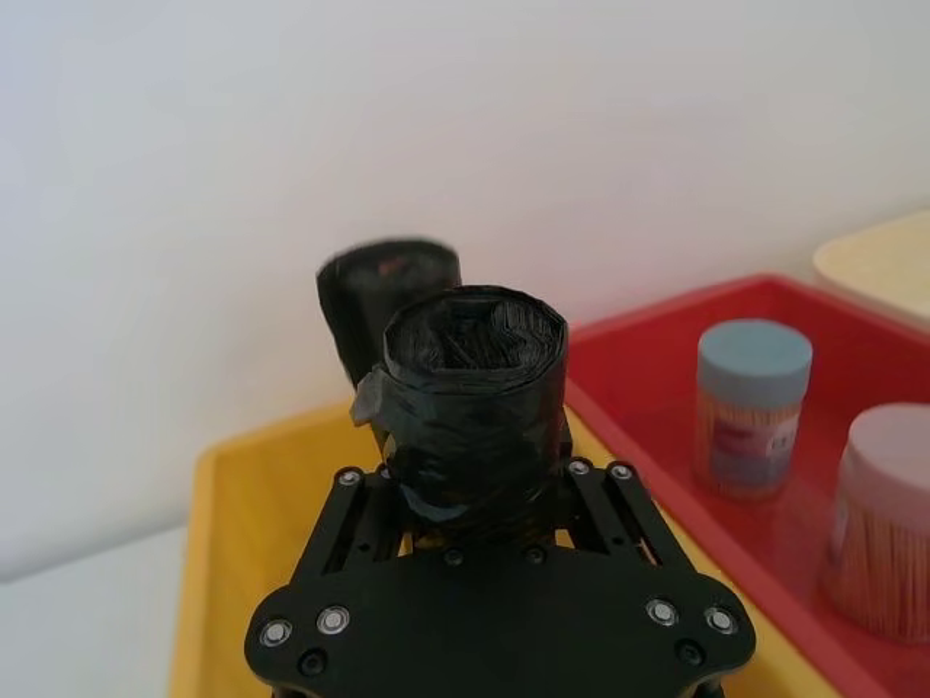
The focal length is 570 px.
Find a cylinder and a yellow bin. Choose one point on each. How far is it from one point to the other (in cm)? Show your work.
Cylinder: at (753, 362), depth ≈ 25.4 cm
Yellow bin: at (263, 483), depth ≈ 30.9 cm
Difference in the image plane ≈ 24.7 cm
Depth difference = 30.9 − 25.4 = 5.5 cm
Distance = √(difference in the image plane² + depth difference²) = √(24.7² + 5.5²) = 25.3 cm
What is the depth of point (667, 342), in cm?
35.6
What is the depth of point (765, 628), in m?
0.169
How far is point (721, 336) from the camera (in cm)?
27.7
